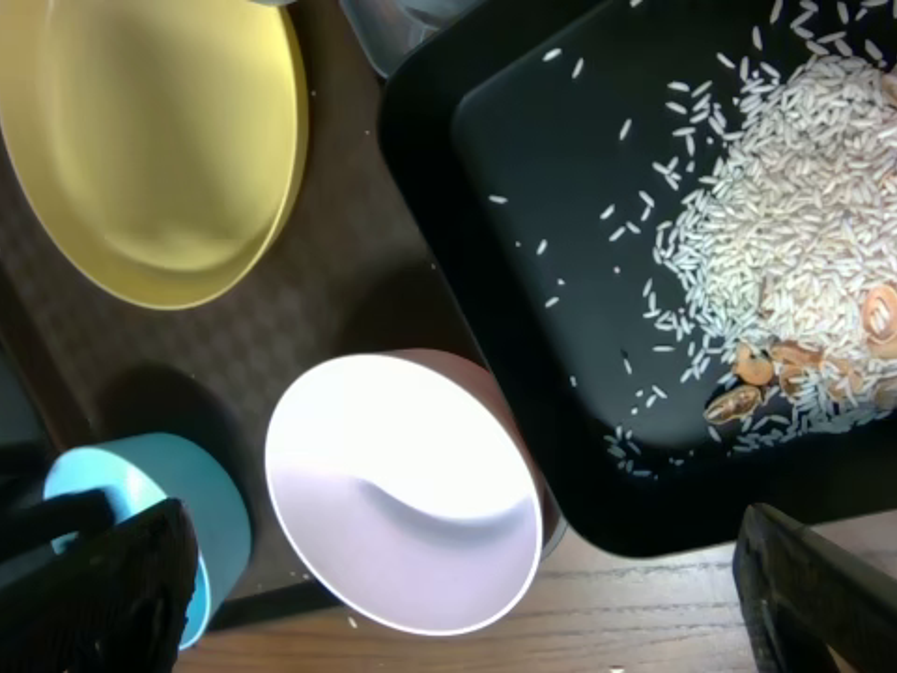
- Sideways adjustment for the brown tray at (133,371), in centimetres?
= left 18.8
- Distance from the end of the fingers to the light blue bowl at (146,468), please. In centimetres, please. Number only.
= 25.3
- From the wrist camera view, how far is the white bowl at (402,483) from the fingertips, in centimetres? Number only.
= 19.8
- Quick one: fingertip distance to the black tray at (494,128), in centimetres? Number only.
= 17.7
